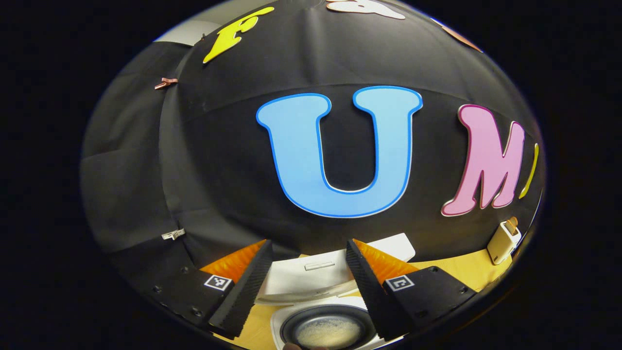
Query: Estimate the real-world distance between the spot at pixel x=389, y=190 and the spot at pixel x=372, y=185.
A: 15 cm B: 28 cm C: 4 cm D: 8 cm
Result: C
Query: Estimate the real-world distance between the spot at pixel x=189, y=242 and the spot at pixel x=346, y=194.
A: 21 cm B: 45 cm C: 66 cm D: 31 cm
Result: C
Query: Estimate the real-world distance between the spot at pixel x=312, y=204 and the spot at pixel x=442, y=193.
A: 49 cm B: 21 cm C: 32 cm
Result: C
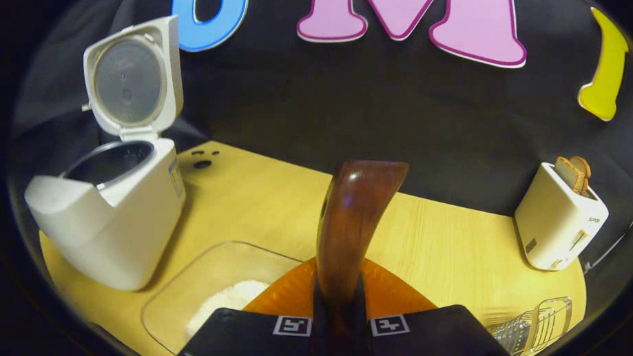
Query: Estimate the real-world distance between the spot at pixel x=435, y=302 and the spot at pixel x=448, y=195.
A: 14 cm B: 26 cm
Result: B
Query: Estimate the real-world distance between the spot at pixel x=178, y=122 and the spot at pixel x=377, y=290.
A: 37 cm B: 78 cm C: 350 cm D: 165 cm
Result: B
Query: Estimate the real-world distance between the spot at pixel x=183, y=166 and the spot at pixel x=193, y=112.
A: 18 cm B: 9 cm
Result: A
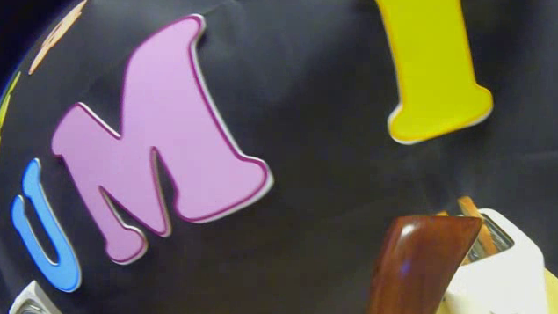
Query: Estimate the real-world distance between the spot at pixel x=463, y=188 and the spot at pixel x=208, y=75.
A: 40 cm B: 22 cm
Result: A
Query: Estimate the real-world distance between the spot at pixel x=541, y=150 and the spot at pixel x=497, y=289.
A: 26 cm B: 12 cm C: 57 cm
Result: A
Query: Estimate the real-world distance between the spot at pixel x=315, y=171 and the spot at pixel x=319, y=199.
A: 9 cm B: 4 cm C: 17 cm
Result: B
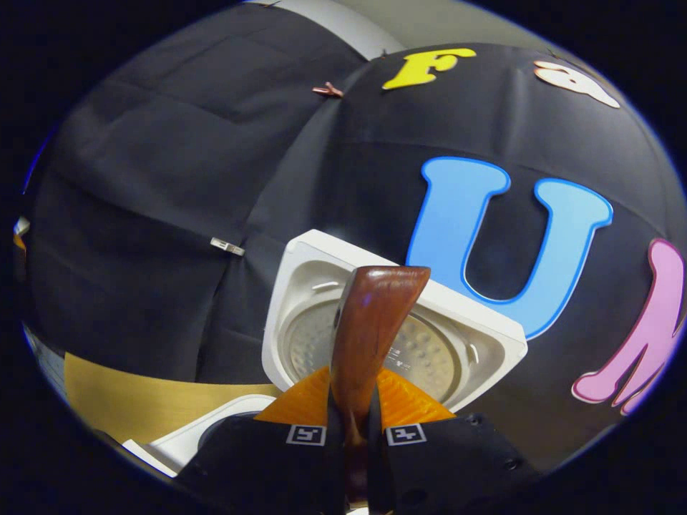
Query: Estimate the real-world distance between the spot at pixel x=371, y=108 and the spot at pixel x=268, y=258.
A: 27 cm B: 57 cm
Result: B
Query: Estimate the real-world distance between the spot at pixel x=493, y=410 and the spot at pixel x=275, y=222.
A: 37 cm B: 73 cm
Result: B
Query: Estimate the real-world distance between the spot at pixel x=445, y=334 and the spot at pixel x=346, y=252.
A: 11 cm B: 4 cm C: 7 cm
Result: A
